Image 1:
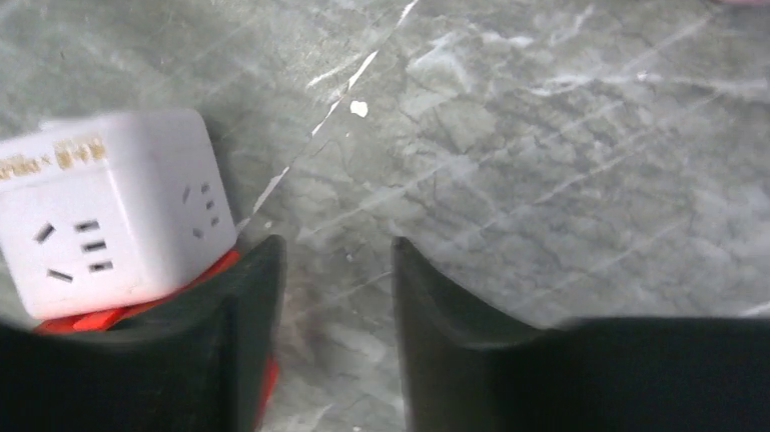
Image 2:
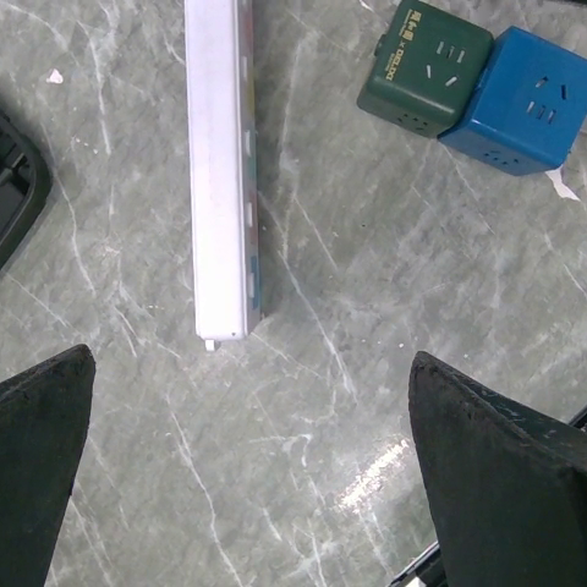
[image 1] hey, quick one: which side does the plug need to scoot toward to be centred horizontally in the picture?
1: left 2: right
2
